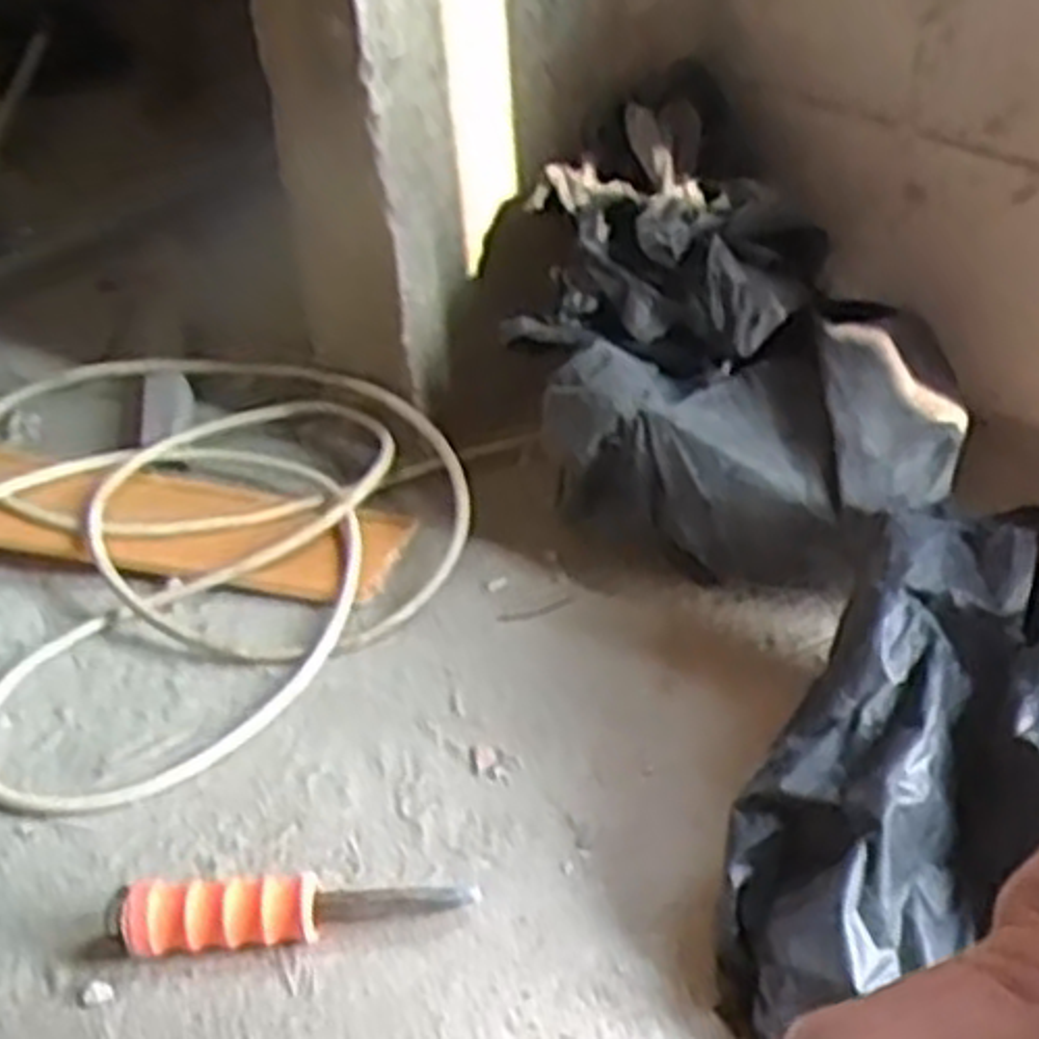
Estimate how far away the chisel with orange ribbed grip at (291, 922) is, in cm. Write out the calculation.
Edges: (106, 919), (477, 902)
Physical span ≈ 18.4 cm
Span in the image = √((477 - 106)² + (919 - 902)²) = 371 px
Focal length ≈ 1320 px
Distance = focal length · physical span / span in the image = 1320 · 18.4 / 371 = 65.5 cm
